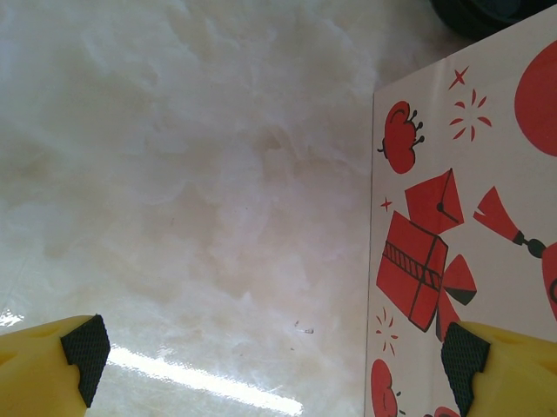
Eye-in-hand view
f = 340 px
Operator: Say how much deeper the spot at (403, 361) sits than the spot at (526, 372). [centimeters]
Robot: Relative to the camera, the spot at (403, 361) is deeper than the spot at (526, 372) by 11cm.
Operator: What distance separates the bag at (461, 244) from the camera? [centimeters]
Robot: The bag at (461, 244) appears at a camera distance of 14cm.
Operator: What distance is the spot at (187, 240) from the camera at? [centimeters]
Robot: In camera coordinates, the spot at (187, 240) has a depth of 17cm.
Operator: closest to cam between the spot at (197, 71) and the spot at (520, 386)?
Robot: Comparing how far the spot at (197, 71) and the spot at (520, 386) are from the camera, the nearer is the spot at (520, 386).
Operator: Depth to the spot at (95, 271), please. [centimeters]
Robot: The estimated depth of the spot at (95, 271) from the camera is 16cm.
Operator: What is the distance between the camera and the spot at (149, 334)? [centimeters]
Robot: Seen from the camera, the spot at (149, 334) lies at a depth of 17cm.
